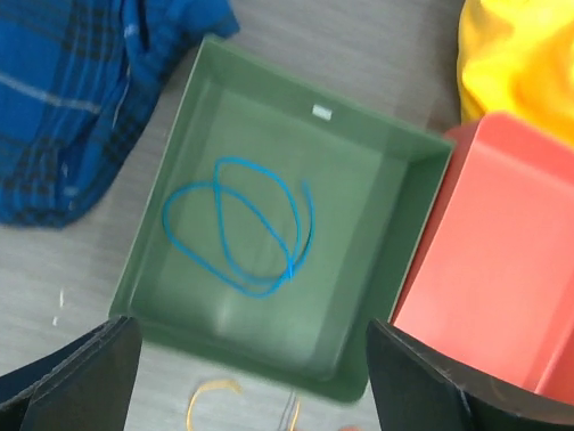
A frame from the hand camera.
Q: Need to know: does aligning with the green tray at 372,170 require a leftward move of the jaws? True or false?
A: false
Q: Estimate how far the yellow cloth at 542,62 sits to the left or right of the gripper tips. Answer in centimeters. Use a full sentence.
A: To be in line with the yellow cloth at 542,62, the fingertips should slide 19.4cm right.
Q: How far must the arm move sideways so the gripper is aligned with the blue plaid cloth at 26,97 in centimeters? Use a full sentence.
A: For the fingers to line up with the blue plaid cloth at 26,97, the hand should shift 15.3cm left.
